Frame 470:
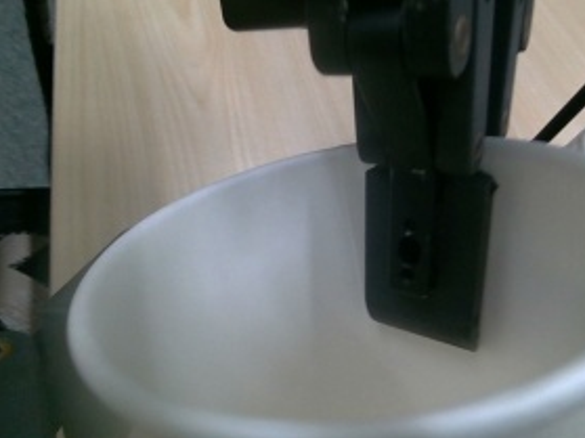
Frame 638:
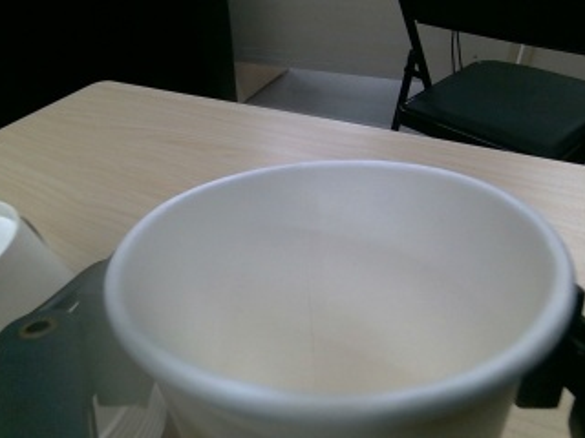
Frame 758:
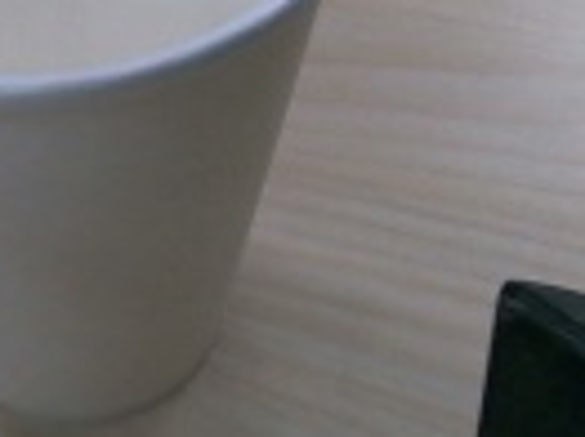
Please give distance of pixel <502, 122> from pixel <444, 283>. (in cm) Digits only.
4

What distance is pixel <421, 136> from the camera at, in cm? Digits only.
21

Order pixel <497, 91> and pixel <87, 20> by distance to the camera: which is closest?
pixel <87, 20>

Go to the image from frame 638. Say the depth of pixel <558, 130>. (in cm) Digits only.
81

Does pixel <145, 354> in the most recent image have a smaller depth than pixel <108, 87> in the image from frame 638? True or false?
True.

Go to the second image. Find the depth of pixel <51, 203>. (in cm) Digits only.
38

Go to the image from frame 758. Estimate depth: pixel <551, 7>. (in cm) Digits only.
24

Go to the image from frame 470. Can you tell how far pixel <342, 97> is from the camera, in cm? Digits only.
27

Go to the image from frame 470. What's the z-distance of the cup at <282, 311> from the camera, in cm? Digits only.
10

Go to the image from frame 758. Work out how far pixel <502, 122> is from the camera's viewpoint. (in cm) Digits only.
21

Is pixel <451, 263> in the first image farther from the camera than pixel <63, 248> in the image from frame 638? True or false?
False.

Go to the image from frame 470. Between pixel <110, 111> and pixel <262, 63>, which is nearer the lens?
pixel <110, 111>

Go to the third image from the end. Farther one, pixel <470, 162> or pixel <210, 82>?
pixel <210, 82>

